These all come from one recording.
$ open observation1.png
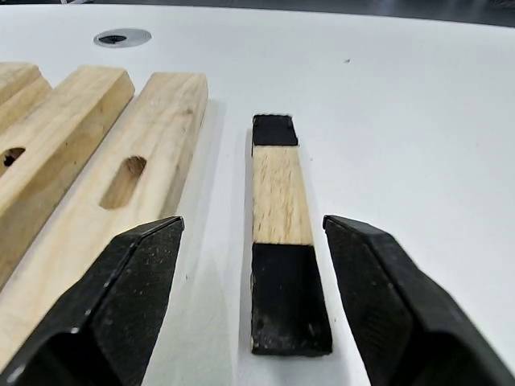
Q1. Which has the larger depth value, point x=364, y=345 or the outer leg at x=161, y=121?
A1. outer leg at x=161, y=121

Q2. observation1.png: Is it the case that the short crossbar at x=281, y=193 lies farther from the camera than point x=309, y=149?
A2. No

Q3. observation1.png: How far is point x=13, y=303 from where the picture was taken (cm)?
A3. 7.3

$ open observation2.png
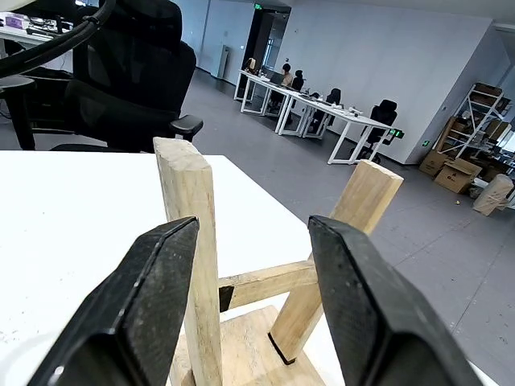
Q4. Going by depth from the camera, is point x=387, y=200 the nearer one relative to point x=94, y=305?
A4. No

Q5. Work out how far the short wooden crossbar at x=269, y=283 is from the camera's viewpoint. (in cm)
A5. 17.1

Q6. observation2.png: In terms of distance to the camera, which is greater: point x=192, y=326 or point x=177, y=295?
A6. point x=192, y=326

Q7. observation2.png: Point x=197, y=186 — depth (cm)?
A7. 11.2

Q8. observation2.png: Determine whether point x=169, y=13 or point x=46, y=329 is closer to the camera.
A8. point x=46, y=329

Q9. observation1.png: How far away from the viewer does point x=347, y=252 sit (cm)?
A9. 8.2

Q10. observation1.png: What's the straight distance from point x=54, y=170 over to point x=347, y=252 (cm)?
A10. 13.0

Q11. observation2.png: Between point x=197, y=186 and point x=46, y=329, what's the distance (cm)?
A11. 26.7

